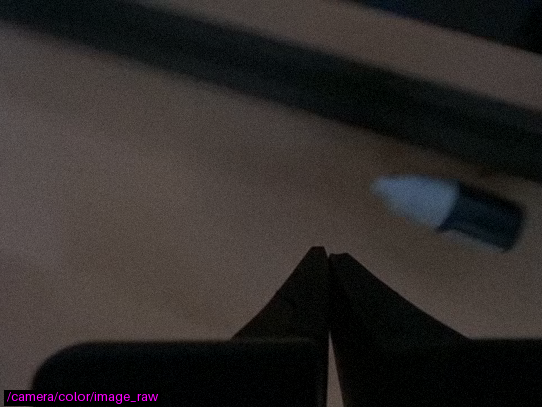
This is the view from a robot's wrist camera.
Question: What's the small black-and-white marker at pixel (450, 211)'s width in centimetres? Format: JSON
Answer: {"value_cm": 1.8}

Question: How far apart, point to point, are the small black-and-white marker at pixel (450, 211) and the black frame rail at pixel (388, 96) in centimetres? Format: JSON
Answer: {"value_cm": 4.2}

